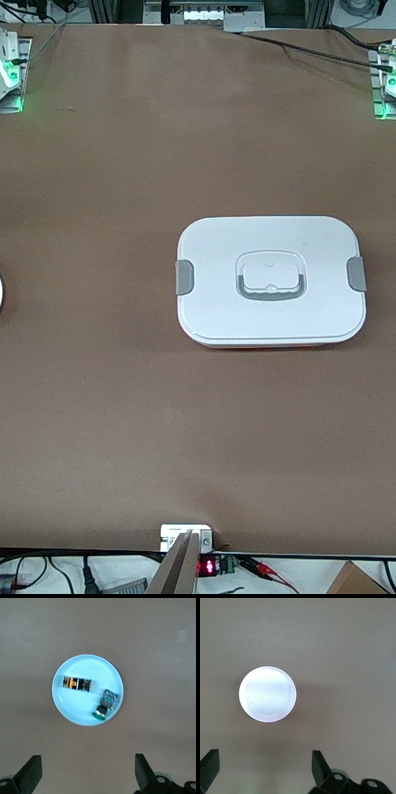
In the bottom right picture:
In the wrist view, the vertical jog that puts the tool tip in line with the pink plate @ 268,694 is 2.6 centimetres up.
